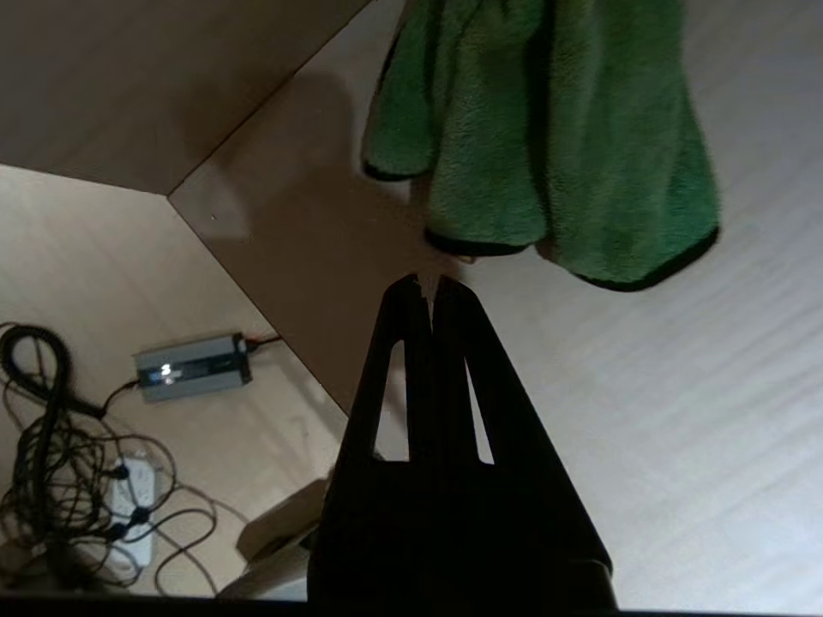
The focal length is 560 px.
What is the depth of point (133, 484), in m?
1.107
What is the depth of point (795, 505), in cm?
25.9
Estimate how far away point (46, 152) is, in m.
0.189
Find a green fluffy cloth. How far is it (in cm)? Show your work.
Position in the image: (534, 108)
Edge pixels: (366, 145), (703, 145)
Size in the image = 703 - 366 = 337 px
Real size ~ 13.5 cm
Distance from the camera = focal length * real size / size in the image = 560 * 13.5 / 337 = 22.4 cm
